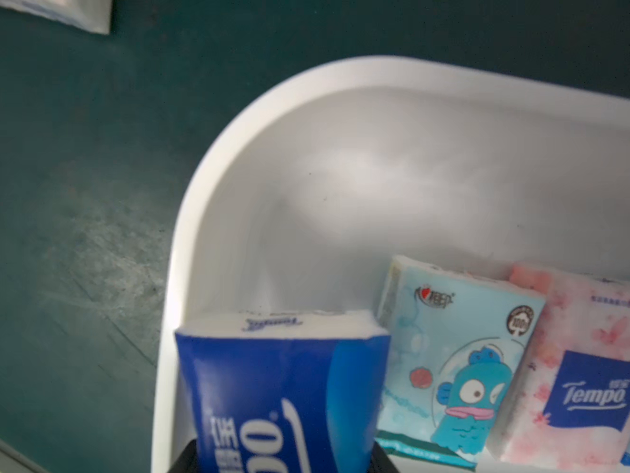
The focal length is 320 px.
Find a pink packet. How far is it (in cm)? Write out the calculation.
Pixel: (578, 392)
Edge pixels: (565, 470), (600, 278)
Size in the image = sqrt((600 - 565)**2 + (470 - 278)**2) = 195 px
Physical size ~ 7.5 cm
Distance = focal length * physical size / size in the image = 320 * 7.5 / 195 = 12.3 cm
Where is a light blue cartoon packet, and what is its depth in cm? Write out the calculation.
Pixel: (457, 320)
Edge pixels: (423, 459), (469, 275)
Size in the image = sqrt((469 - 423)**2 + (459 - 275)**2) = 190 px
Physical size ~ 7.2 cm
Distance = focal length * physical size / size in the image = 320 * 7.2 / 190 = 12.1 cm
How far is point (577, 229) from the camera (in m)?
0.140
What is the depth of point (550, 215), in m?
0.139
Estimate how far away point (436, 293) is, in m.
0.116
